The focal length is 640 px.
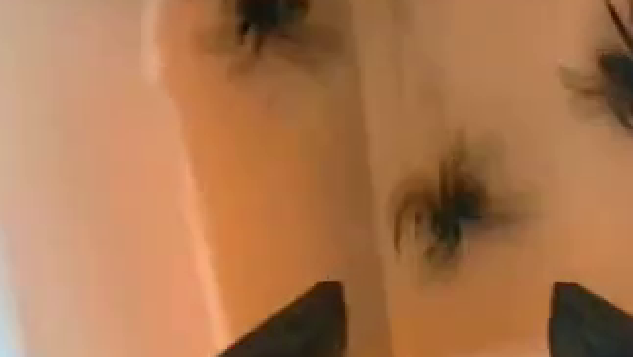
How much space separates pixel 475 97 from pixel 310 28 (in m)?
0.041

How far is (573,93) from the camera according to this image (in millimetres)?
146

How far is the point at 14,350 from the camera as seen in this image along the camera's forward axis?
0.159 metres

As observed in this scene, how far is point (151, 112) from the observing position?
15.2cm

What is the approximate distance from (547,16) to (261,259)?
0.089m

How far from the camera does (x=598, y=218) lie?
14.9 cm

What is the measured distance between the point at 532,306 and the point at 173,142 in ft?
0.312

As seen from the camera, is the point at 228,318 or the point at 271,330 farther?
the point at 228,318

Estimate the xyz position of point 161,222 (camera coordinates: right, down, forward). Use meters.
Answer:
(-0.036, 0.011, 0.154)

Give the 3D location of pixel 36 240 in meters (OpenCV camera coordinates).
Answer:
(-0.065, 0.015, 0.156)

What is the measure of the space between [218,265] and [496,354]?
72 millimetres

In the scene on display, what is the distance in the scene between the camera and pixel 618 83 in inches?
5.71

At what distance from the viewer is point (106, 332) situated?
0.517 feet

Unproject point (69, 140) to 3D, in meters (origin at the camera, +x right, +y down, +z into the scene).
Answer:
(-0.056, -0.009, 0.153)

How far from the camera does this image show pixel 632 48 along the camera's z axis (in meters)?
0.144

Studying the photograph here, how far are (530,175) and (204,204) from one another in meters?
0.078

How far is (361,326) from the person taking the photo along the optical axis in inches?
6.08

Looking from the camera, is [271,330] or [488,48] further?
[488,48]

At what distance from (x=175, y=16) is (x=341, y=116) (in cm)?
4.3

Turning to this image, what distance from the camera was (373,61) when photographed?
148mm
